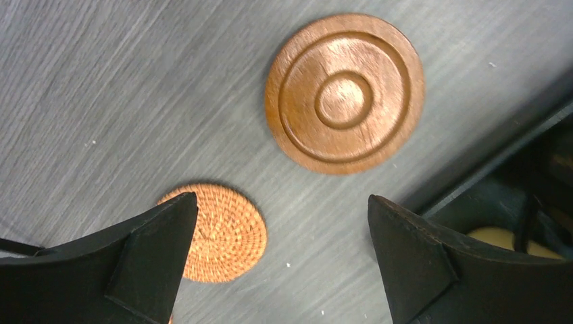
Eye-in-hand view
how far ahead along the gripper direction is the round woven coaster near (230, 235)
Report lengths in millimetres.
27mm
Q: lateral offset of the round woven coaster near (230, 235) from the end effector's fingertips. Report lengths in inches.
1.7in left
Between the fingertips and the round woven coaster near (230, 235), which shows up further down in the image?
the round woven coaster near (230, 235)
